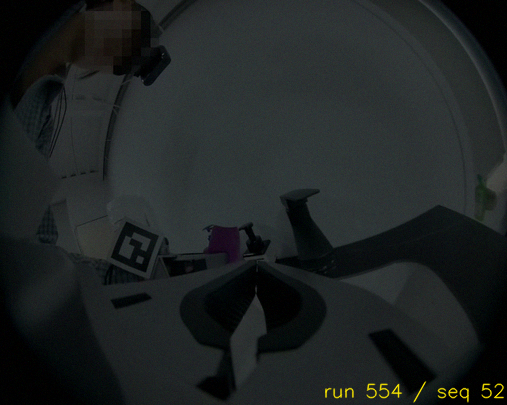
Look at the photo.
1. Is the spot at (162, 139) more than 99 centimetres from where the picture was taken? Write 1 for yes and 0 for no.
0
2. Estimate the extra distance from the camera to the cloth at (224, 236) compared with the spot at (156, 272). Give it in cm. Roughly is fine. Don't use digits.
Eleven centimetres
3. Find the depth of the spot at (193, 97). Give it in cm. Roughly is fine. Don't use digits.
Thirty-three centimetres
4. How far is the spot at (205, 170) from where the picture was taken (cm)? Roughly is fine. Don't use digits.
Thirty-eight centimetres
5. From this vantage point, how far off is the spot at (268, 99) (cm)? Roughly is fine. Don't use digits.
Twenty-five centimetres
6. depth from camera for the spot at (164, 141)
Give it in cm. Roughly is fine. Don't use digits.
Forty-four centimetres
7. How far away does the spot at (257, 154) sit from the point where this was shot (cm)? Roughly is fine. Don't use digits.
Thirty centimetres
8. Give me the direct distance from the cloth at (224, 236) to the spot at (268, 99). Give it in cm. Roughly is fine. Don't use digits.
Thirty-four centimetres
